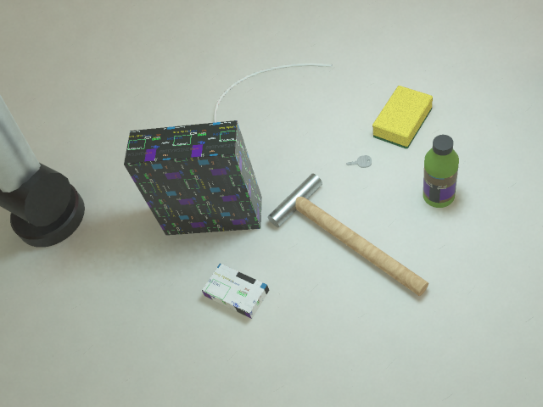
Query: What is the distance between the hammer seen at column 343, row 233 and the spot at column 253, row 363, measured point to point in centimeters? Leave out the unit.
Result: 24.8
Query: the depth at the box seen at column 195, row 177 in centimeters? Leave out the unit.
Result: 96.8
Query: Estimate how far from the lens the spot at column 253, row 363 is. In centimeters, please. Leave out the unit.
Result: 95.8
